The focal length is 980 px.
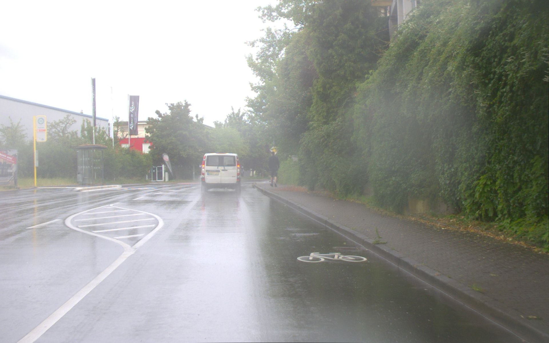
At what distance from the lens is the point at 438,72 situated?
57.0 ft

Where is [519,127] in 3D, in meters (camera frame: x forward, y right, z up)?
(14.82, 3.73, 0.62)

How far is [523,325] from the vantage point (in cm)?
815

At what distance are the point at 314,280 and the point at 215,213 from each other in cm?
801

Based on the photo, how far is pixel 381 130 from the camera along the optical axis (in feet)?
89.6

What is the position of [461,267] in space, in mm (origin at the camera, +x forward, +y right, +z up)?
(11833, 2285, -1197)

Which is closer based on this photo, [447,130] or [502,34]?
[502,34]

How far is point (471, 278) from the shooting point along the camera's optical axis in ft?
35.7

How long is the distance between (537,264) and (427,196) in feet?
28.5

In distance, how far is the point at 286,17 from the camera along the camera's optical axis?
57.1 metres

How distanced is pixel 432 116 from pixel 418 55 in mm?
2465

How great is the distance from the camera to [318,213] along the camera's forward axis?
957 inches

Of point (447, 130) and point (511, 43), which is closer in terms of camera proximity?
point (511, 43)

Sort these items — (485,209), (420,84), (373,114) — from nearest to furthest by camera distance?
(485,209) → (420,84) → (373,114)

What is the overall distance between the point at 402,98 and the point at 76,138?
155 ft

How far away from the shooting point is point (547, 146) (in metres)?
13.8

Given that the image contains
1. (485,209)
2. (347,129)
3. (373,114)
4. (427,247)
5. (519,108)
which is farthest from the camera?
(347,129)

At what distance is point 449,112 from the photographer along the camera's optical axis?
1741cm

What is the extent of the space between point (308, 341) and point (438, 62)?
10.4 meters

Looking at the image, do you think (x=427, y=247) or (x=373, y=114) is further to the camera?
(x=373, y=114)

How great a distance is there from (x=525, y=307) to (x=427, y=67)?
10.5m

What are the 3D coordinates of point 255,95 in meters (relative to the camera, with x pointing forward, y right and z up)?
(64.99, -1.12, 4.80)

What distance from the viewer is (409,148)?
23.2 metres
